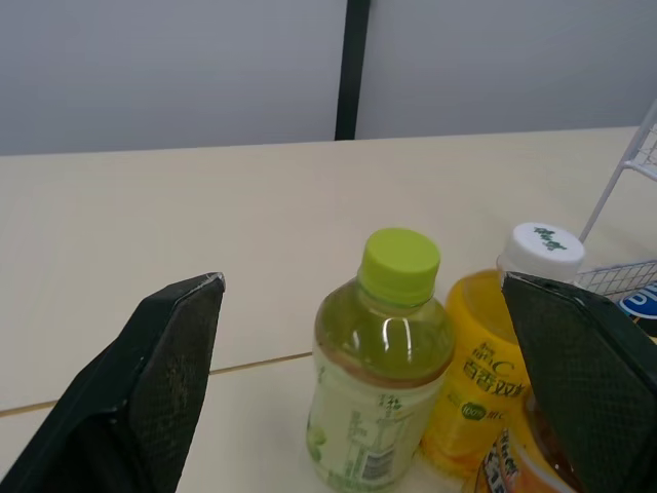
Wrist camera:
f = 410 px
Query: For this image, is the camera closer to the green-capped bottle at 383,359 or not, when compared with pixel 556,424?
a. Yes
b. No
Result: b.
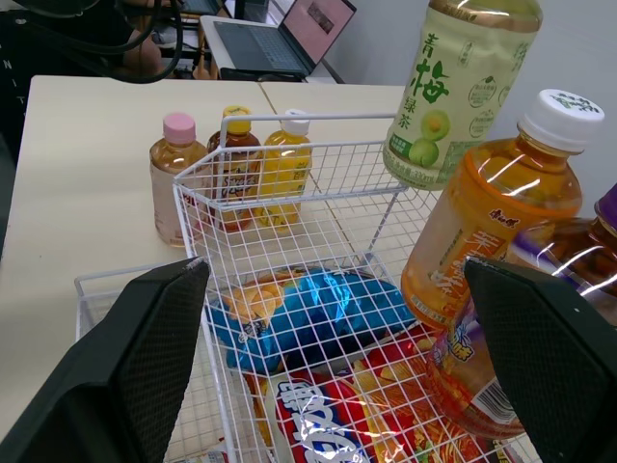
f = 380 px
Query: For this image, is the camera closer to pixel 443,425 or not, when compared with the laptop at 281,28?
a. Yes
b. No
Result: a.
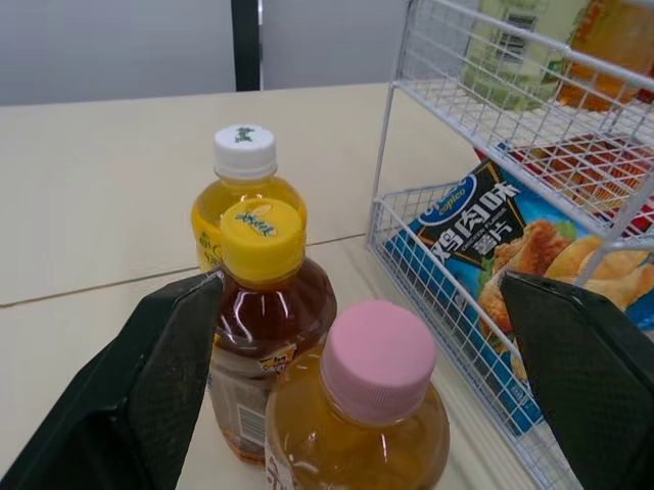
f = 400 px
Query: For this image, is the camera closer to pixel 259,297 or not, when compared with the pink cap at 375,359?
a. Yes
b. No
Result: b.
